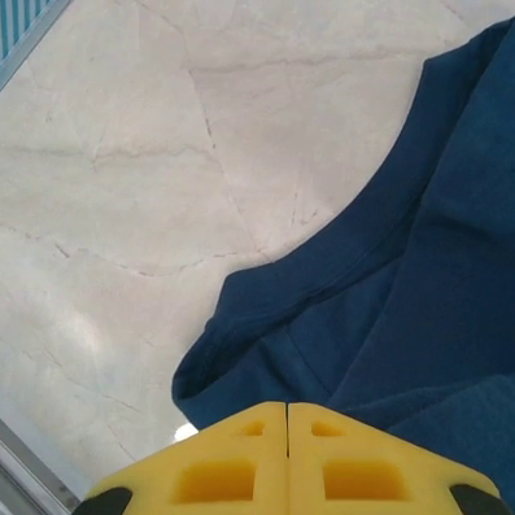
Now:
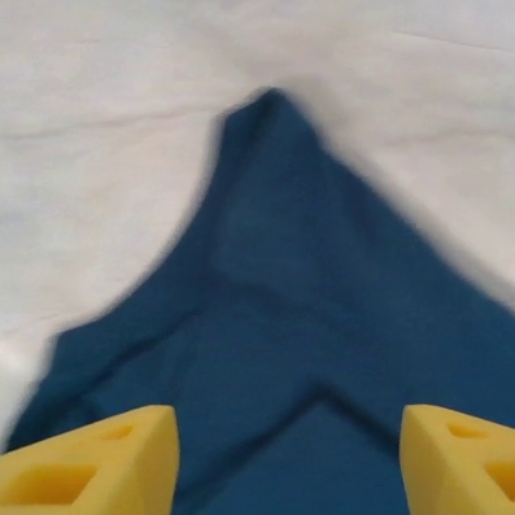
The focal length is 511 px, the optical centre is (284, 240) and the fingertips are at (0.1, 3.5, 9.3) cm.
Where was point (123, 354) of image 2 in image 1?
[305, 299]
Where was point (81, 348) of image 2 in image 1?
[251, 291]
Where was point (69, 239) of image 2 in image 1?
[250, 176]
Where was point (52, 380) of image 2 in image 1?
[223, 320]
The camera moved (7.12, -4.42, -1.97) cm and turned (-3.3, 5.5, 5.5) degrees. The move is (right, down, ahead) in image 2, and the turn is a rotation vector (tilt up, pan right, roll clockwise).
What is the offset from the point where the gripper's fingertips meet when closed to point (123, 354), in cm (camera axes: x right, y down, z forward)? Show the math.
Same point in image 1: (305, 299)
Lens distortion: small
Without the rotation = (305, 299) rotated by (3.3, -5.5, -5.5) degrees = (260, 269)
Parallax in x = 260 - 123 = 137 px
Pixels from centre = 260 - 284 = -24 px
Depth = (focal length × move right - pixels from centre × move ahead) / parallax = (511 × 7.12 - (-24) × (-1.97)) / 137 = (3638.32 - 47.28) / 137 = 3591.04 / 137 = 26.2 cm
Right of the camera = (x - centre x) × depth / focal length = (123 - 284) × 26.2 / 511 = -8.3 cm
Down from the camera = (y - centre y) × depth / focal length = (354 - 240) × 26.2 / 511 = 5.8 cm
Offset = (right, down, depth) - fingertips = (-8.3, 5.8, 26.2) - (0.1, 3.5, 9.3) = (-8.4, 2.3, 16.9) cm
Would the fingertips close on that exact spot? no
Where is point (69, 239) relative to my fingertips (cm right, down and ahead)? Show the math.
Same point in image 1: (250, 176)
Lens distortion: small
Without the rotation = (250, 176) rotated by (3.3, -5.5, -5.5) degrees = (192, 151)
Parallax in x = 192 - 69 = 123 px
Pixels from centre = 192 - 284 = -92 px
Depth = (focal length × move right - pixels from centre × move ahead) / parallax = (511 × 7.12 - (-92) × (-1.97)) / 123 = (3638.32 - 181.24) / 123 = 3457.08 / 123 = 28.1 cm
Right of the camera = (x - centre x) × depth / focal length = (69 - 284) × 28.1 / 511 = -11.8 cm
Down from the camera = (y - centre y) × depth / focal length = (239 - 240) × 28.1 / 511 = -0.1 cm
Offset = (right, down, depth) - fingertips = (-11.8, -0.1, 28.1) - (0.1, 3.5, 9.3) = (-11.9, -3.6, 18.8) cm
Would the fingertips close on that exact spot? no
